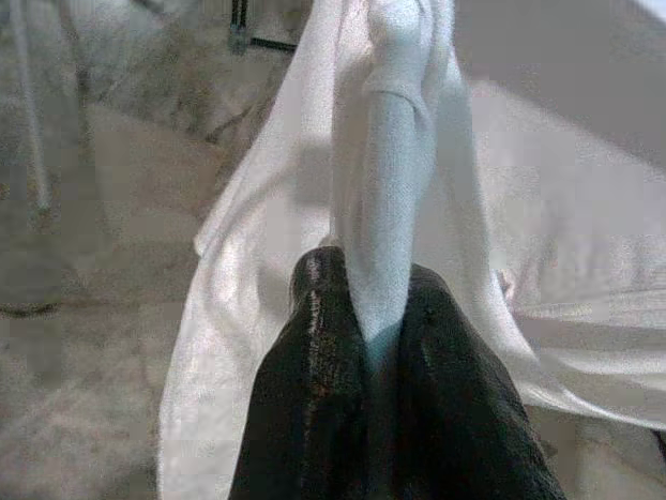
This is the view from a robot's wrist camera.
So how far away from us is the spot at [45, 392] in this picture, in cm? 62.8 centimeters.
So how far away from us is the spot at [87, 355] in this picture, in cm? 66.9 centimeters.
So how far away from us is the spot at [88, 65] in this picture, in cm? 96.3 centimeters.
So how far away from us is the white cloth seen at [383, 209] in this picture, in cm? 6.7 centimeters.
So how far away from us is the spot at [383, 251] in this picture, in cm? 6.7 centimeters.
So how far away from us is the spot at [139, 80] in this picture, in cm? 98.3 centimeters.
